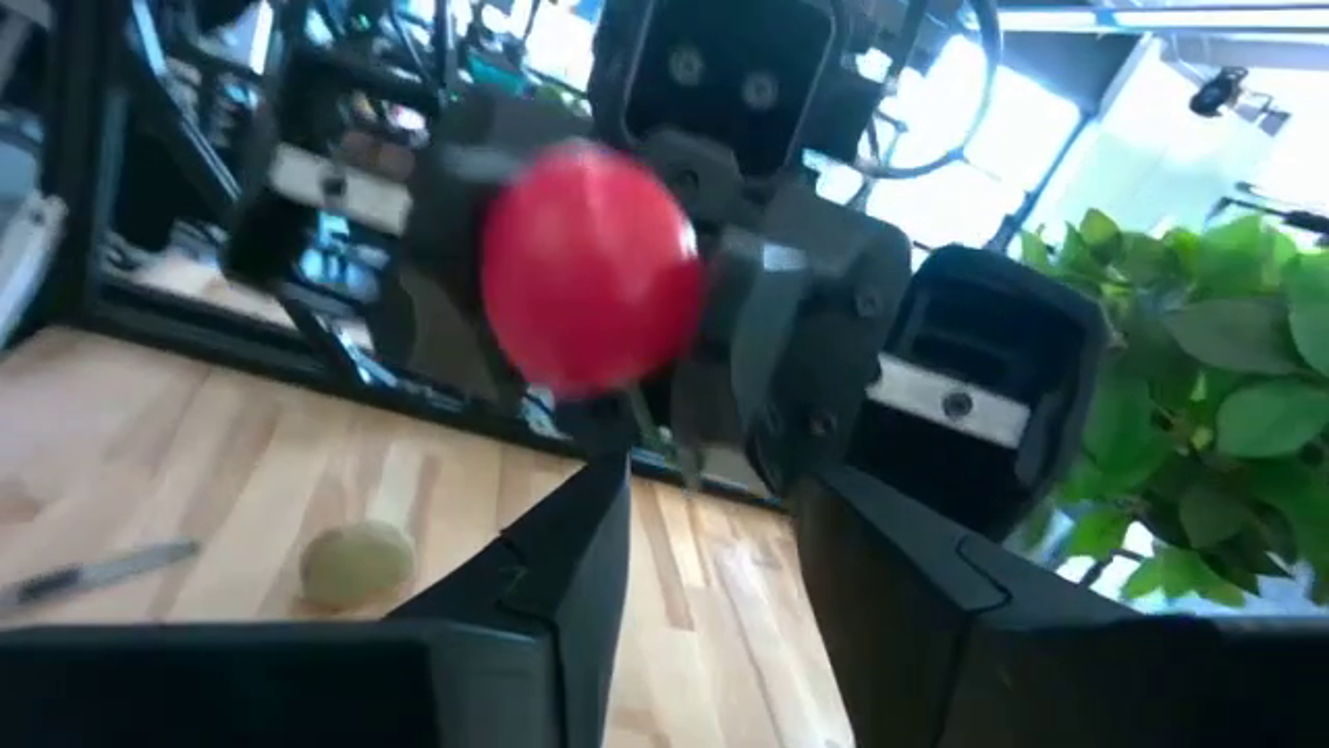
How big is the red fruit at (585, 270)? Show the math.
Physical span ≈ 2.7 cm
Edge pixels: (521, 168), (649, 372)
Span in the image = √((649 - 521)² + (372 - 168)²) = 241 px
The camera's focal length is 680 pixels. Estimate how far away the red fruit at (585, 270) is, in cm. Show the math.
Depth = focal length × physical span / span in the image = 680 × 2.7 / 241 = 7.6 cm
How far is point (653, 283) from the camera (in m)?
0.075
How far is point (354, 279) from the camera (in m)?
0.155
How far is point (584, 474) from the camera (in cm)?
9.6
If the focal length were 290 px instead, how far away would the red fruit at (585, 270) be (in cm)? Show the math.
Depth = focal length × physical span / span in the image = 290 × 2.7 / 241 = 3.2 cm
